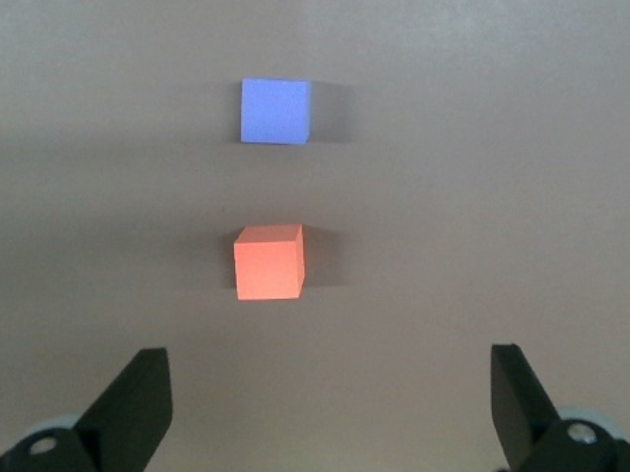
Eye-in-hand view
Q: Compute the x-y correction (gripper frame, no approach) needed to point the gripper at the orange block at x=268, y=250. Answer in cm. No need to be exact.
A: You'd move 8 centimeters left and 7 centimeters down.
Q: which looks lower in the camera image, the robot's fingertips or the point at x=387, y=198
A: In the camera image, the robot's fingertips appear lower than the point at x=387, y=198.
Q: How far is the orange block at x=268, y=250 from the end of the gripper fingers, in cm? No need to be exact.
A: I estimate 38 centimeters.
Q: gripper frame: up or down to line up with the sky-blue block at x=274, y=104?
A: Go up.
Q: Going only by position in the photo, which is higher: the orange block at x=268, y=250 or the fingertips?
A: The orange block at x=268, y=250 is higher in the photo.
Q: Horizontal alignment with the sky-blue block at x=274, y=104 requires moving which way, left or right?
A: Looks like left.
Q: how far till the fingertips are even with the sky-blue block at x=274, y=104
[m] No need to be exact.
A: Around 0.36 meters forward.
